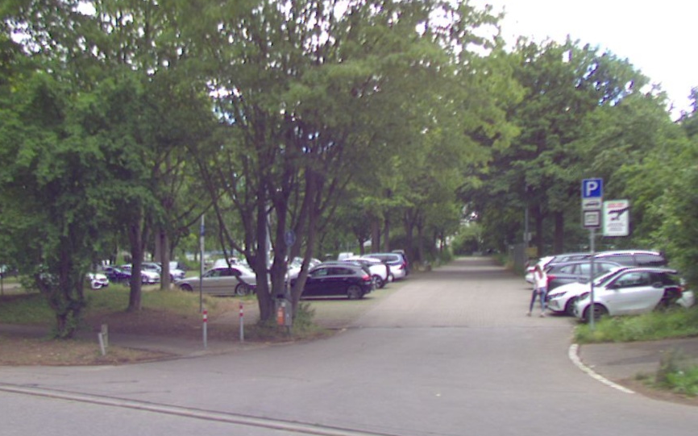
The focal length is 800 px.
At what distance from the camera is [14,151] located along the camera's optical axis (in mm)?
17054

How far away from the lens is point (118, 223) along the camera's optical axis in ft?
64.9

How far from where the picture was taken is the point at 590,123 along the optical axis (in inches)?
1751

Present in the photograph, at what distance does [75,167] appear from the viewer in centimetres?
1687

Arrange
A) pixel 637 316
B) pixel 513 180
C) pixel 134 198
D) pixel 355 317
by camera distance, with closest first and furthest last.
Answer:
pixel 134 198, pixel 637 316, pixel 355 317, pixel 513 180

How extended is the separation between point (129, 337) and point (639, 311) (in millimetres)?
13034

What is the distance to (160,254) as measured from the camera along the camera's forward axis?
108 ft

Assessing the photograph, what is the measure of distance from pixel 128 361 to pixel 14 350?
9.81 feet

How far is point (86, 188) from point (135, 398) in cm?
719

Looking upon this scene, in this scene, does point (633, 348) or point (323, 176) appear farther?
point (323, 176)

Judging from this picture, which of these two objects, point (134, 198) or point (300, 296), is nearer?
point (134, 198)

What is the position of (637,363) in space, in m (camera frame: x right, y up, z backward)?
(4.90, -2.46, -14.59)

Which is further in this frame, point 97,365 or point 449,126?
point 449,126

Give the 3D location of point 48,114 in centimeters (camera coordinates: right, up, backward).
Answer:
(-675, 228, -1751)

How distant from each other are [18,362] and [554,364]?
10857 mm

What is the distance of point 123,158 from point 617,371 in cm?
1067

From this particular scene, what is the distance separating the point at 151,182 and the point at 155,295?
13002 mm

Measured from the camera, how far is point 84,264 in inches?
688

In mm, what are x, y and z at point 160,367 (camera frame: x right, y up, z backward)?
(-3812, -2915, -15781)

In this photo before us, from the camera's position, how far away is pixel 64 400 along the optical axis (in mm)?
10855

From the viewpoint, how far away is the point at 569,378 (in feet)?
43.5

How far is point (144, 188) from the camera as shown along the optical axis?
58.1ft

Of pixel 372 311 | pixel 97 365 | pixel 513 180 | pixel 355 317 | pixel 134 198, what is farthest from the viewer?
pixel 513 180
